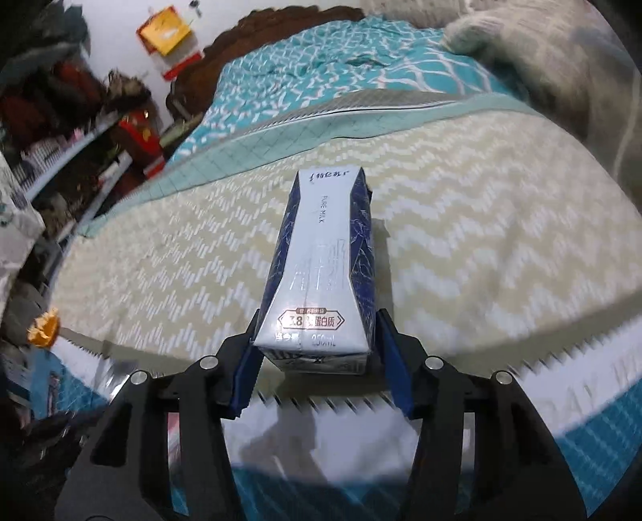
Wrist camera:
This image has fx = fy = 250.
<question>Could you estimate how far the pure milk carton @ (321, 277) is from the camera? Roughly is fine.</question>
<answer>10 centimetres</answer>
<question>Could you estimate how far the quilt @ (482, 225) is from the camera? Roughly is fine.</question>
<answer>15 centimetres</answer>
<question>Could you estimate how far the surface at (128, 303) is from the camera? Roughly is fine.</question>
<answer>22 centimetres</answer>
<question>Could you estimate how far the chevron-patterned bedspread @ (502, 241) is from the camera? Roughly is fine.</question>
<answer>13 centimetres</answer>
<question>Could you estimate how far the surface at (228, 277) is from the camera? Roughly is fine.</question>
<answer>19 centimetres</answer>
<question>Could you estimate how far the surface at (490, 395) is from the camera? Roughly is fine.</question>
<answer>6 centimetres</answer>
